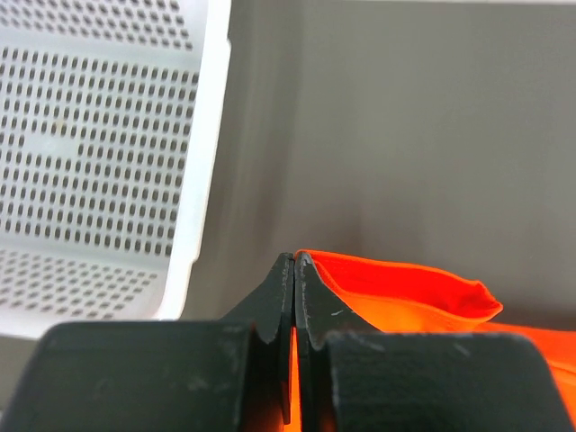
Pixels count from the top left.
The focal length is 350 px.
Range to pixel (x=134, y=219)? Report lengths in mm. 319
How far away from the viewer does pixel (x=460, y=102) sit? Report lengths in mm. 320
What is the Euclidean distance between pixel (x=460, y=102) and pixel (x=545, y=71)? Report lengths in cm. 8.4
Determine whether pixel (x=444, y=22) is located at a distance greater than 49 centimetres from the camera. No
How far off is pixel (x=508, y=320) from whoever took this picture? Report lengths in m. 0.314
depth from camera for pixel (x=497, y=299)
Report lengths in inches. 12.4
